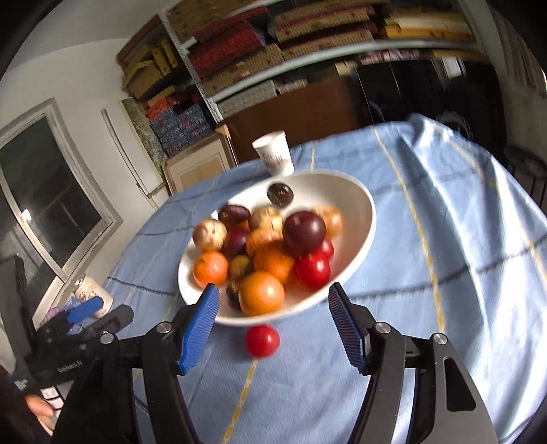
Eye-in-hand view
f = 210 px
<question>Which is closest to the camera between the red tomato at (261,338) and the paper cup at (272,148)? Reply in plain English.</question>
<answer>The nearer one is the red tomato.</answer>
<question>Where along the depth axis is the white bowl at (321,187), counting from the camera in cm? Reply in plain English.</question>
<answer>Estimated at 29.8 cm.</answer>
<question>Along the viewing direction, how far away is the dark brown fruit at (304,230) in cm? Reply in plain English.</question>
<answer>The depth is 16.6 cm.</answer>
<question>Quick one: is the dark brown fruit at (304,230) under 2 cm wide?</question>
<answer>Nope</answer>
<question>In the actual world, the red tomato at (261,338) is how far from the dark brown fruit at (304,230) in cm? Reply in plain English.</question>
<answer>It comes to 9.4 cm.</answer>
